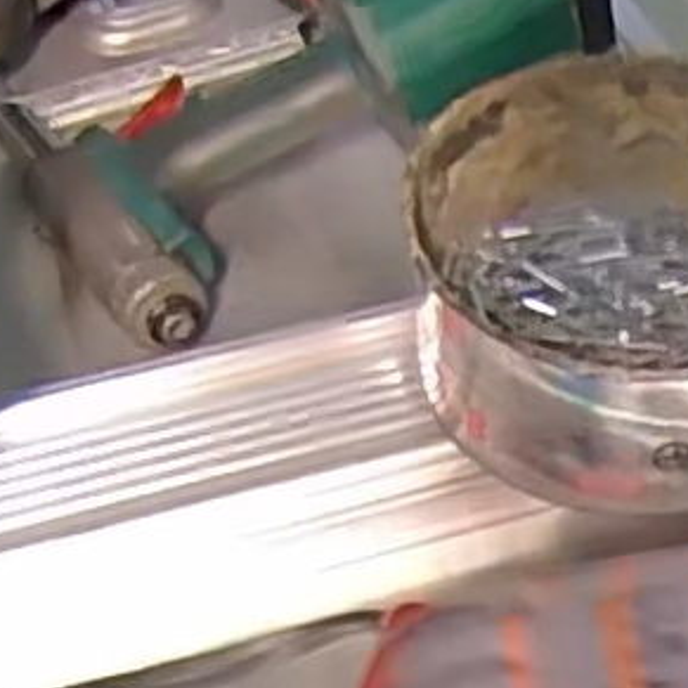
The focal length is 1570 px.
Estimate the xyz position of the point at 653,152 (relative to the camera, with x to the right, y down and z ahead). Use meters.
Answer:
(0.126, -0.078, 0.630)

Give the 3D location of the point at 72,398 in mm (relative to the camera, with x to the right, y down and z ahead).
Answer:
(-102, 20, 602)

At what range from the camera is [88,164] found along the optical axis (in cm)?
68.1

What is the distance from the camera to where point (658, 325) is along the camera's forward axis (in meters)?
0.57

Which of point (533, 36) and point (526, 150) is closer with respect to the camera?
point (526, 150)

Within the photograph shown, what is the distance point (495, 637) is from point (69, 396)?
8.82 inches

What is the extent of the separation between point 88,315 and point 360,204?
147mm

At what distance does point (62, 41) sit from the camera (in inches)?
32.17

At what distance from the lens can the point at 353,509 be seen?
0.57m

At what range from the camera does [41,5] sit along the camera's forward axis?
2.651ft

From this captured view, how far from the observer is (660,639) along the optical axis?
0.41 m

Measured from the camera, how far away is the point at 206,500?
56.7 centimetres

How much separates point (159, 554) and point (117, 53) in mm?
345

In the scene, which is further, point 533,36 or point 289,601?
point 533,36

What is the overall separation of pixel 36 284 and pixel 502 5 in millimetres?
239

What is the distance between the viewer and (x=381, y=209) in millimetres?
774

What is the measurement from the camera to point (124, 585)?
1.884 ft

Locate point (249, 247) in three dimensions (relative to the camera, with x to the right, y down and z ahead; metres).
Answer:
(-0.044, -0.045, 0.729)

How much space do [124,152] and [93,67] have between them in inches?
5.37

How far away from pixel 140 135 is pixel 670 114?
0.785 ft
